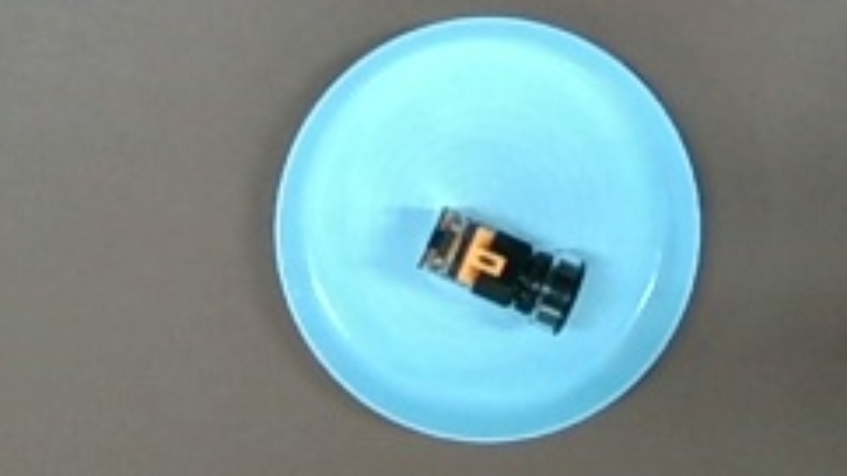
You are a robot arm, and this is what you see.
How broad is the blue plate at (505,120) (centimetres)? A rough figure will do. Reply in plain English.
Probably around 18 centimetres.
